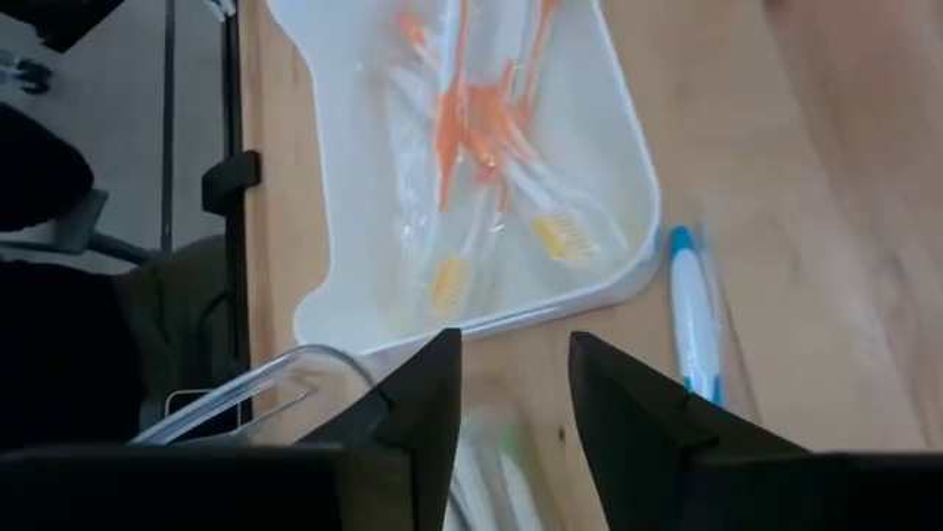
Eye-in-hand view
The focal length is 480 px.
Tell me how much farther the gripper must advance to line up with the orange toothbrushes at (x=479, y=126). 6.6 in
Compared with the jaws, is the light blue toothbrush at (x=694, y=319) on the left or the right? Right
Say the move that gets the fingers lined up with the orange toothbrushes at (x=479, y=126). Left: 0.3 in and up: 1.5 in
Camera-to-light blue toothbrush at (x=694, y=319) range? 7.4 in
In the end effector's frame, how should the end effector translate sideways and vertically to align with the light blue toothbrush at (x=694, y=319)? Right: 3.0 in and down: 1.2 in
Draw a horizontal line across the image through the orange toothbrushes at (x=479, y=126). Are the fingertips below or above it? Below
